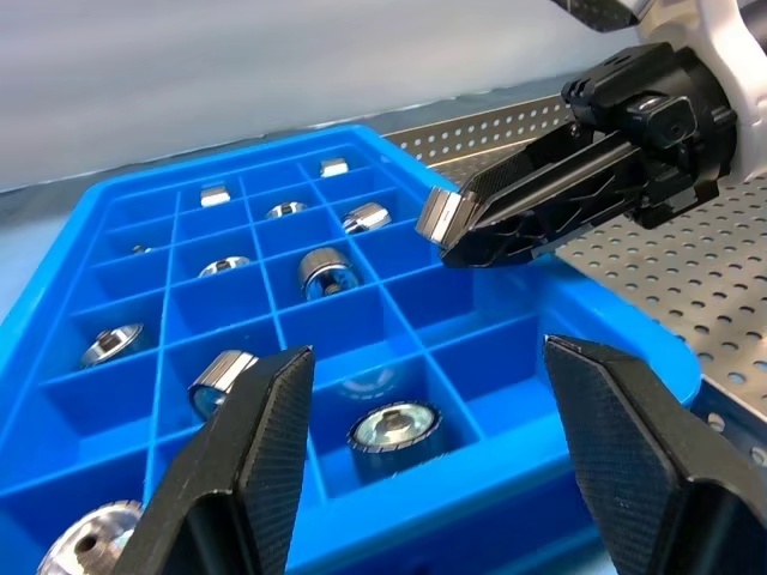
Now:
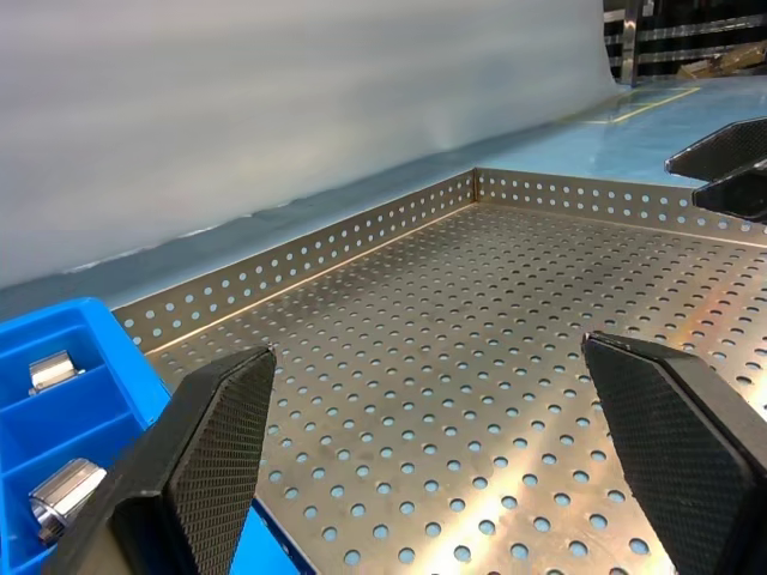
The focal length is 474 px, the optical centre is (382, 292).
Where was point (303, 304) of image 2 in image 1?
hidden
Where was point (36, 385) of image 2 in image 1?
[325, 174]
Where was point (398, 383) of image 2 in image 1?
hidden
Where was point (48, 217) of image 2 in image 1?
[305, 80]
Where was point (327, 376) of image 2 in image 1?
hidden
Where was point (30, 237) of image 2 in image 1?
[291, 95]
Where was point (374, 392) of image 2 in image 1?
hidden
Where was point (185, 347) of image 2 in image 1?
hidden
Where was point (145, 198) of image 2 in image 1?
[374, 72]
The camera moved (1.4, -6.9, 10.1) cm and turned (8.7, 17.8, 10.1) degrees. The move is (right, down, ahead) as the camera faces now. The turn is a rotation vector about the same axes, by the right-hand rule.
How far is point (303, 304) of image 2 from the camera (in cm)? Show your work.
Match in image 1: hidden, so can't triangulate
Estimated depth ≈ 41.3 cm
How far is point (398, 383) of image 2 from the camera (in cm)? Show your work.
Match in image 1: hidden, so can't triangulate
Estimated depth ≈ 30.2 cm
